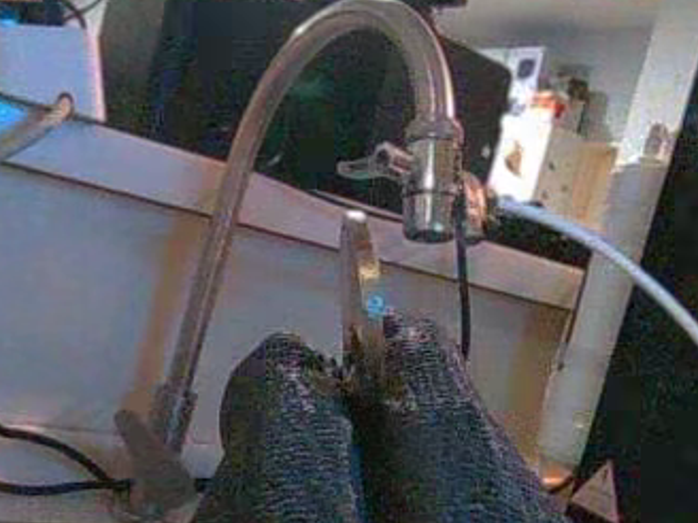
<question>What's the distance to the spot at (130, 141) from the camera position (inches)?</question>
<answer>19.9 in.</answer>
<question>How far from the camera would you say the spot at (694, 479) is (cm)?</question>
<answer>56.5 cm.</answer>
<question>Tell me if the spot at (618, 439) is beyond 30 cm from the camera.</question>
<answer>Yes.</answer>
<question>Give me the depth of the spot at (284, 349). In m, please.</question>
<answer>0.090 m.</answer>
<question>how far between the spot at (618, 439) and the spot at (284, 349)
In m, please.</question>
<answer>0.578 m.</answer>
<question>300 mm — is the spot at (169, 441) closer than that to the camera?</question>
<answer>No.</answer>
